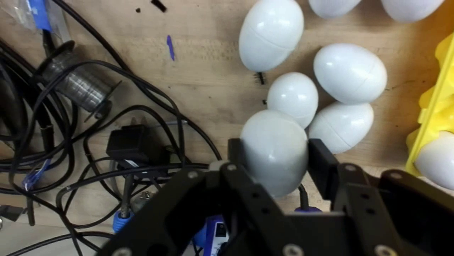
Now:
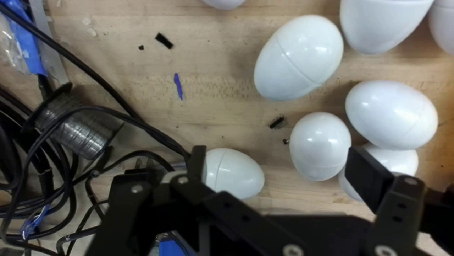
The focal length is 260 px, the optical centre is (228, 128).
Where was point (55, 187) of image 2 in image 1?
[55, 145]
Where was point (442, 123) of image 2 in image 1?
[396, 86]
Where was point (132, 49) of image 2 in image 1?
[129, 12]
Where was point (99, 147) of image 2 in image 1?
[99, 100]
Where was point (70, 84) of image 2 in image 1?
[72, 42]
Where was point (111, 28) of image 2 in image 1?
out of view
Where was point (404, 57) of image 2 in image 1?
[363, 25]
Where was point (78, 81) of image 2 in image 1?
[80, 41]
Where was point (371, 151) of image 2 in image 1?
[336, 109]
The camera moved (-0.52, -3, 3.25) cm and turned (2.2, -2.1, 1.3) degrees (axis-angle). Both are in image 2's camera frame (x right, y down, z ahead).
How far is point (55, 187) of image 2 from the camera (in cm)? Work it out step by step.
In image 1: (55, 145)
Lens distortion: small
Corrected for the turn = (55, 145) rotated by (-2.2, 2.1, -1.3) degrees = (68, 158)
Parallax in y = 158 − 187 = -29 px
Pixels from centre = 158 − 128 = 30 px
Depth = (focal length × move down − pixels from centre × move ahead) / parallax = (260 × (-3) − 30 × 3.25) / (-29) = (-780 − 97.5) / (-29) = -877.5 / (-29) = 30.3 cm
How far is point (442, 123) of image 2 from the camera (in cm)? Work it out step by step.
In image 1: (396, 86)
Lens distortion: small
Corrected for the turn = (396, 86) rotated by (-2.2, 2.1, -1.3) degrees = (408, 91)
Parallax in x = 408 − 442 = -34 px
Pixels from centre = 408 − 228 = 180 px
Depth = (focal length × move right − pixels from centre × move ahead) / parallax = (260 × (-0.52) − 180 × 3.25) / (-34) = (-135.2 − 585) / (-34) = -720.2 / (-34) = 21.2 cm
